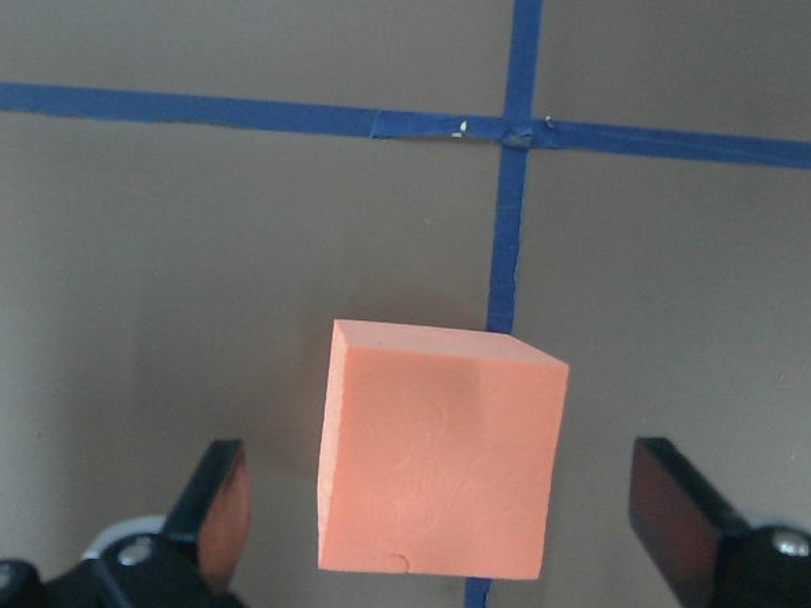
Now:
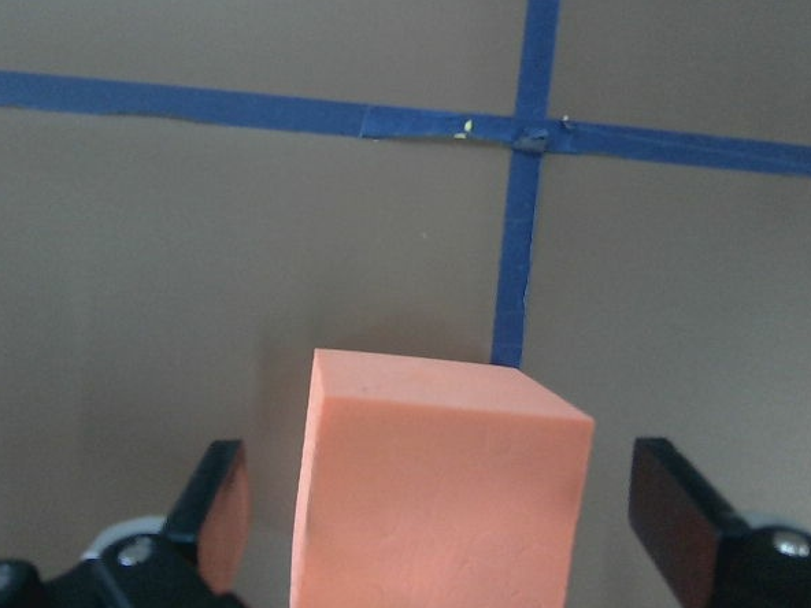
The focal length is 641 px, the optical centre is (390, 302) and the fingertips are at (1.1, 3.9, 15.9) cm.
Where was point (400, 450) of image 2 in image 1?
[409, 391]
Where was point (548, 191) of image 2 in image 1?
[534, 181]
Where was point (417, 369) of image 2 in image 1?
[422, 332]
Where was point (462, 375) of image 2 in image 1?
[460, 337]
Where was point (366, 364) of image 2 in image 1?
[379, 328]
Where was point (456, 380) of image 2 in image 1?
[456, 339]
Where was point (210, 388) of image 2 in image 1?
[246, 354]
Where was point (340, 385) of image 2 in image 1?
[359, 340]
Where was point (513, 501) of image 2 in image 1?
[502, 433]
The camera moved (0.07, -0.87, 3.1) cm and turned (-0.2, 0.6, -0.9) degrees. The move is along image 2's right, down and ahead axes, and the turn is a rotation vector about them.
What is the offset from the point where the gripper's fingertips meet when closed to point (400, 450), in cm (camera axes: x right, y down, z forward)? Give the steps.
Same point in image 1: (409, 391)
Lens distortion: small
Without the rotation = (409, 391) rotated by (0.2, -0.6, 0.9) degrees = (401, 389)
Disparity in y = 389 - 450 = -61 px
Pixels from centre = 389 - 302 = 87 px
Depth = (focal length · move down - pixels from centre · move ahead) / disparity = (641 · (-0.87) - 87 · 3.1) / (-61) = (-557.67 - 269.7) / (-61) = -827.37 / (-61) = 13.6 cm
Right of the camera = (x - centre x) · depth / focal length = (400 - 390) · 13.6 / 641 = 0.2 cm
Down from the camera = (y - centre y) · depth / focal length = (450 - 302) · 13.6 / 641 = 3.1 cm
Offset = (right, down, depth) - fingertips = (0.2, 3.1, 13.6) - (1.1, 3.9, 15.9) = (-0.9, -0.8, -2.3) cm
Would closing now pinch that exact spot? maybe
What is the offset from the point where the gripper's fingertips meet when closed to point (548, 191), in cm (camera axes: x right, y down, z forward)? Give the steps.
Same point in image 1: (534, 181)
Lens distortion: small
Without the rotation = (534, 181) rotated by (0.2, -0.6, 0.9) degrees = (529, 181)
Disparity in x = 529 - 548 = -19 px
Pixels from centre = 529 - 390 = 139 px
Depth = (focal length · move right - pixels from centre · move ahead) / disparity = (641 · 0.07 - 139 · 3.1) / (-19) = (44.87 - 430.9) / (-19) = -386.03 / (-19) = 20.3 cm
Right of the camera = (x - centre x) · depth / focal length = (548 - 390) · 20.3 / 641 = 5.0 cm
Down from the camera = (y - centre y) · depth / focal length = (191 - 302) · 20.3 / 641 = -3.5 cm
Offset = (right, down, depth) - fingertips = (5.0, -3.5, 20.3) - (1.1, 3.9, 15.9) = (3.9, -7.4, 4.4) cm
Would closing now pinch that exact spot? no
